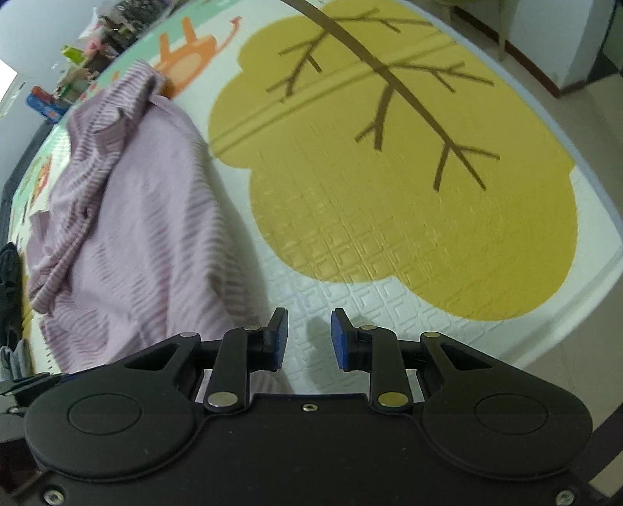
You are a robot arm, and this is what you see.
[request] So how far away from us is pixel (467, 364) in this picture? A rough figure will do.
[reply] 7 centimetres
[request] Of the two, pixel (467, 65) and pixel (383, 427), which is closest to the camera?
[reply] pixel (383, 427)
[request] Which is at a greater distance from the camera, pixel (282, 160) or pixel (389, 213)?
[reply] pixel (282, 160)
